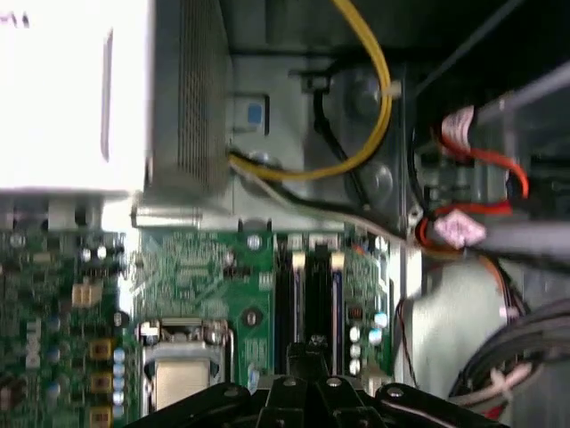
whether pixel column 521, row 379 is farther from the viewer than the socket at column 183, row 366 nope
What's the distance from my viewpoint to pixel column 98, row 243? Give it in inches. Estimated at 7.8in.
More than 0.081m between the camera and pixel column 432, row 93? yep
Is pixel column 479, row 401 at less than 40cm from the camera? yep
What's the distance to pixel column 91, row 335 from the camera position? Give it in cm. About 19.6cm from the camera.
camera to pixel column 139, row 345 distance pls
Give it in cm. About 19.5cm.
